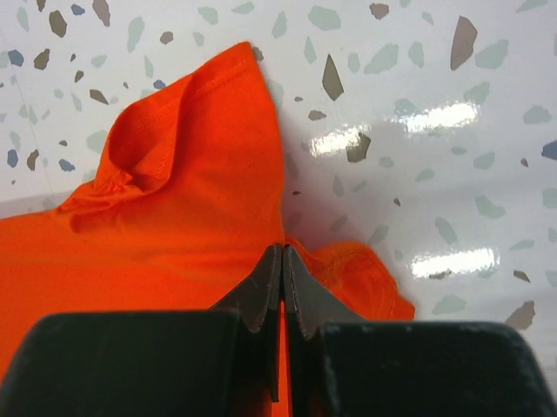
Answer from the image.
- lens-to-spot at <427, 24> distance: 192mm
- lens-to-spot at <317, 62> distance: 211mm
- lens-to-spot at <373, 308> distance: 216mm
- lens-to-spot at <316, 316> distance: 76mm
